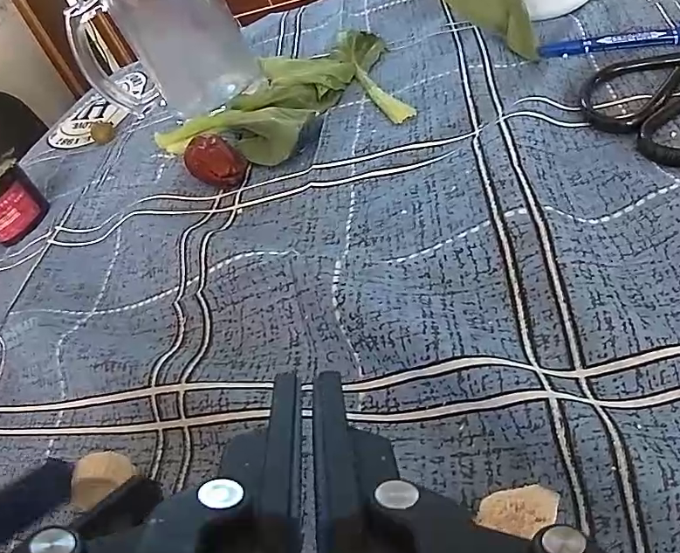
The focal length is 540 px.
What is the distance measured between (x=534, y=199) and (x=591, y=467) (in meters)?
0.115

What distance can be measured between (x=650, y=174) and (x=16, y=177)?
0.439 m

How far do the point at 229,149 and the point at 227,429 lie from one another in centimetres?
18.4

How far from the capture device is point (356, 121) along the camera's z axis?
12.55 inches

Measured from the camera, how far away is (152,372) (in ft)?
0.740

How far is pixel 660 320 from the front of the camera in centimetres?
16.2

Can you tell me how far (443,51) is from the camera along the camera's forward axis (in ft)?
1.126

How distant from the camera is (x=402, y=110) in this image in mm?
305

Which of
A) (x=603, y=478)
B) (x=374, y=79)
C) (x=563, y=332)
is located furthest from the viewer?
(x=374, y=79)

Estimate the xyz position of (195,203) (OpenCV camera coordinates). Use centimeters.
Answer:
(-8.7, -4.4, 31.6)

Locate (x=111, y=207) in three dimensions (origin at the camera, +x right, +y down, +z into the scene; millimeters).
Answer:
(-163, -49, 359)

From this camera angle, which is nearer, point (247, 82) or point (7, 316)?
point (7, 316)

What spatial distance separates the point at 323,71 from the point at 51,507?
309 mm

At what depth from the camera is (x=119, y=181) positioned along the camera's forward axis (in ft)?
1.236

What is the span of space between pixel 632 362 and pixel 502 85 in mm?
194

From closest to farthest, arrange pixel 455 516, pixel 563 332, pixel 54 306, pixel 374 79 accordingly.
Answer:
1. pixel 455 516
2. pixel 563 332
3. pixel 54 306
4. pixel 374 79

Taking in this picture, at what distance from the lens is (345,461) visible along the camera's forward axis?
0.091m

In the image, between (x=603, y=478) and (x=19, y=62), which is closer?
(x=603, y=478)

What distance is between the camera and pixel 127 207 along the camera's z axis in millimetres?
343

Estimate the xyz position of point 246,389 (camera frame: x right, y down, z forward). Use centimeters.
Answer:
(-3.5, 4.3, 20.1)

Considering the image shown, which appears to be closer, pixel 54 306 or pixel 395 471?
pixel 395 471

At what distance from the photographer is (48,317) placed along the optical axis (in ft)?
0.950

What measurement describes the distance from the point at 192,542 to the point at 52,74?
1.727 meters
